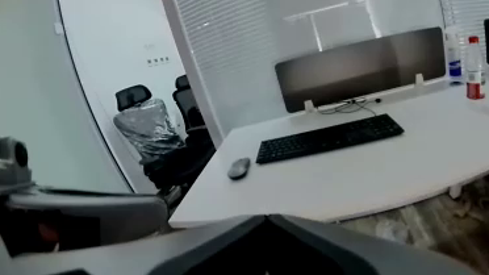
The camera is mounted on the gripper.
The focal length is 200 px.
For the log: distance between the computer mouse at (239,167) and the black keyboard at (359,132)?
376mm

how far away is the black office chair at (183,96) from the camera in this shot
2345mm

